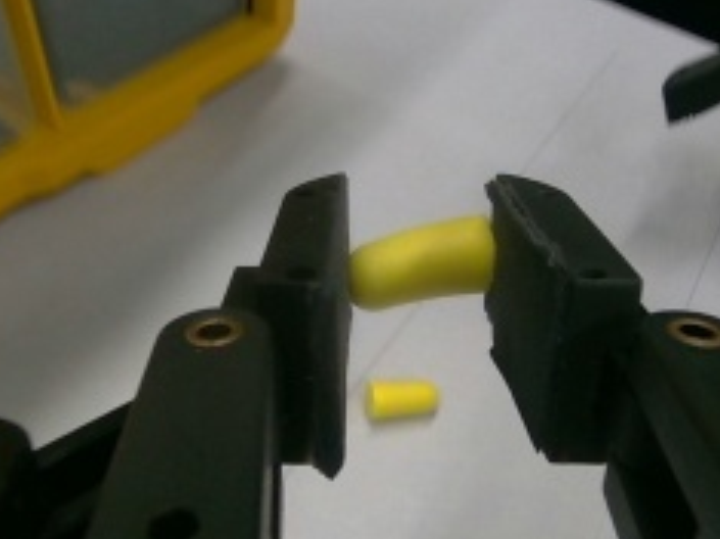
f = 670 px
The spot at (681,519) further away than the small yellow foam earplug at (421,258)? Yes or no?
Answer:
No
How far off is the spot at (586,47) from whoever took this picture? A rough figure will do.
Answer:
417 mm
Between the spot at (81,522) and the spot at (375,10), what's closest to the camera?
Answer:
The spot at (81,522)
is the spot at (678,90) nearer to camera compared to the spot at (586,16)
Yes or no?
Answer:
Yes
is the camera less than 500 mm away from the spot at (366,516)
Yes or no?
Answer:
Yes
